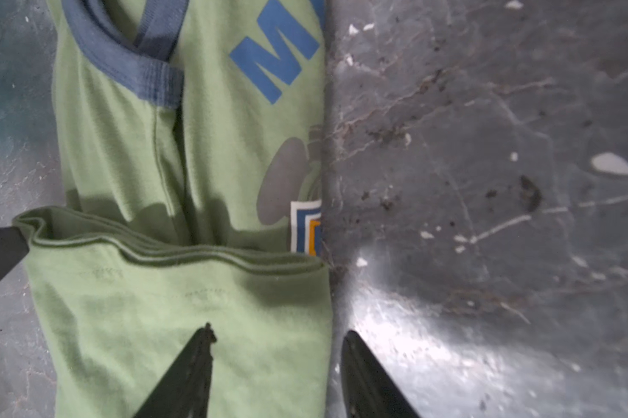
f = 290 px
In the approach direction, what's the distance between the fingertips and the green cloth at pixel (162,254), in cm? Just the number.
4.3

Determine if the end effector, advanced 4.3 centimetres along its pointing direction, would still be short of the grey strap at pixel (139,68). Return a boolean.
true

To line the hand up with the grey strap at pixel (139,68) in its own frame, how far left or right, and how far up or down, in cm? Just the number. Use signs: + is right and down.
(-6.1, -7.1)

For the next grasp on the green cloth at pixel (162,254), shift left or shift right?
left

